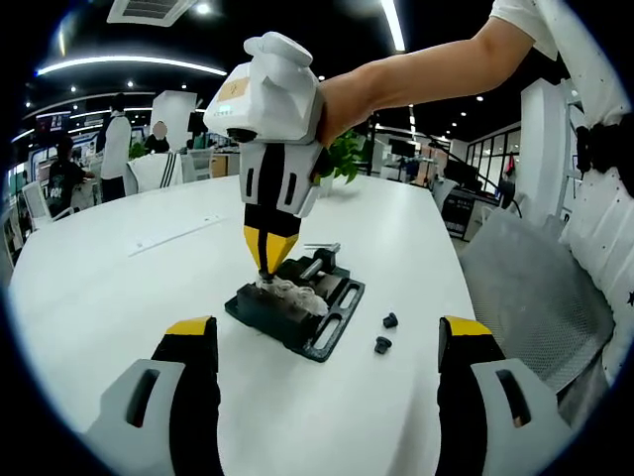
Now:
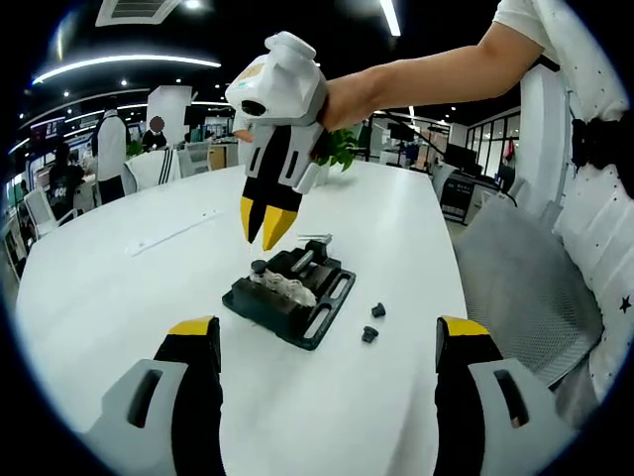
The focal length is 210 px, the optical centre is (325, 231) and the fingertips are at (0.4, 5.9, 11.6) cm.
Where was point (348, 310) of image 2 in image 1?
[357, 321]
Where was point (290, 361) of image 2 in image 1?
[299, 372]
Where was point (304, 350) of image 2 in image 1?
[314, 361]
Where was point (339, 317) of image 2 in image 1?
[349, 328]
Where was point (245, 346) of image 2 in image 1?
[250, 355]
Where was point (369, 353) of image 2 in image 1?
[382, 365]
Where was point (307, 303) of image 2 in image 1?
[318, 312]
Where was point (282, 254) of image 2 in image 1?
[289, 262]
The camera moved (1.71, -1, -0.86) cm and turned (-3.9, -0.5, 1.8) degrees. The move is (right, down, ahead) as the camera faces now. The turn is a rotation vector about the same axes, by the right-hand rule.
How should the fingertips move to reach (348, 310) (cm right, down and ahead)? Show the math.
In image 1: (357, 321)
Lens distortion: too large to triangulate
Depth by eye ~ 26.8 cm
Right of the camera ~ 3.1 cm
Down from the camera ~ 10.7 cm
From the fingertips = (right, down, depth) - fingertips = (3.1, 10.7, 26.8) - (0.4, 5.9, 11.6) = (2.7, 4.8, 15.2) cm
Between the fingers? no
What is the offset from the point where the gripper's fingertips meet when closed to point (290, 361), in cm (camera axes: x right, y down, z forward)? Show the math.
In image 1: (299, 372)
Lens distortion: too large to triangulate
Depth by eye ~ 18.9 cm
Right of the camera ~ -3.7 cm
Down from the camera ~ 13.8 cm
From the fingertips = (right, down, depth) - fingertips = (-3.7, 13.8, 18.9) - (0.4, 5.9, 11.6) = (-4.1, 7.9, 7.3) cm
Between the fingers? no
